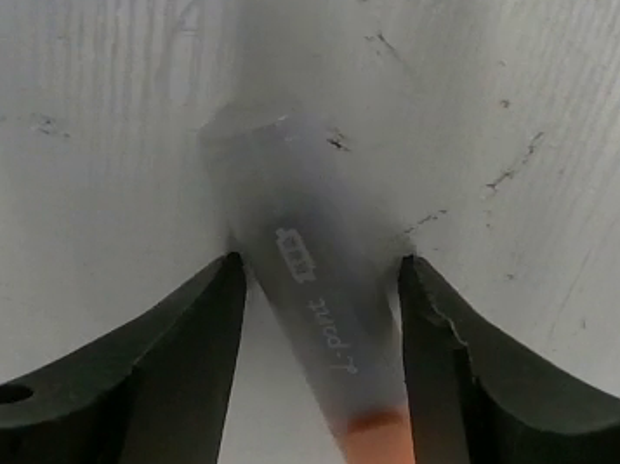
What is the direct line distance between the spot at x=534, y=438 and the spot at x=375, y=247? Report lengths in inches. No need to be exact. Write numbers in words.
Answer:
four inches
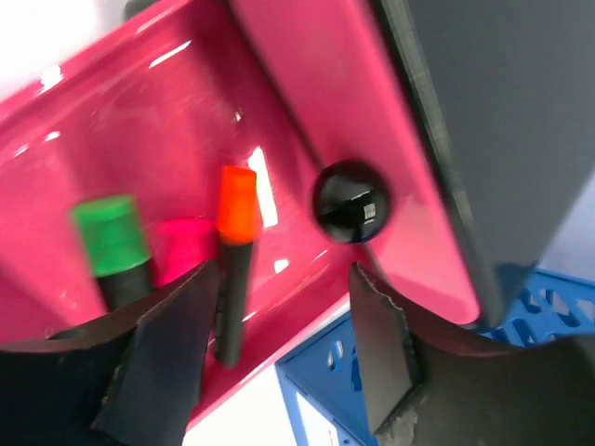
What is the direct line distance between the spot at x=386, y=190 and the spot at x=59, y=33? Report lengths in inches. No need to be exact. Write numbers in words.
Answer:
eight inches
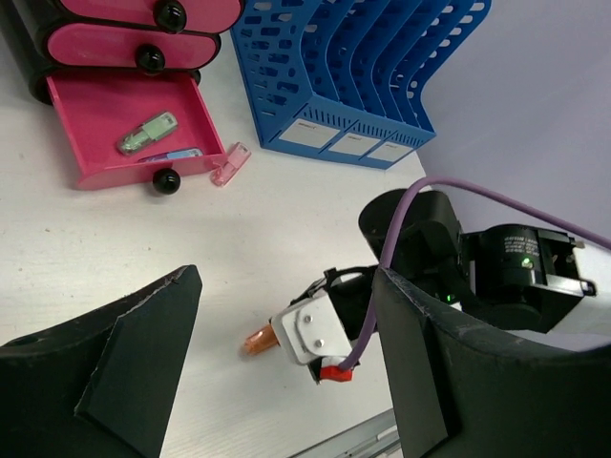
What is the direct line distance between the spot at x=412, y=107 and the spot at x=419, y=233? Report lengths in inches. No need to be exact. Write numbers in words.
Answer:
twenty inches
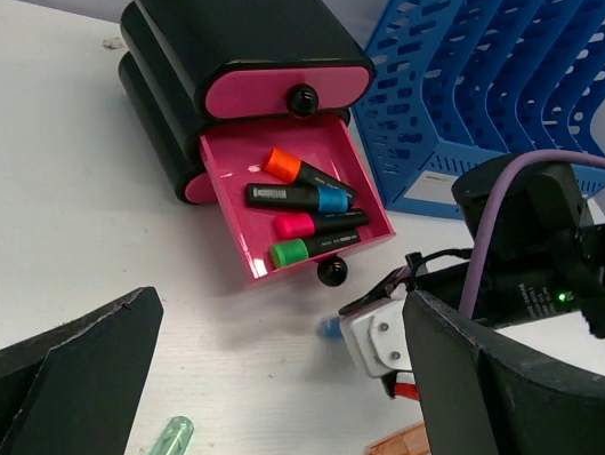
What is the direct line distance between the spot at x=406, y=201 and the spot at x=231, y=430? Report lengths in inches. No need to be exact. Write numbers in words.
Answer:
fourteen inches
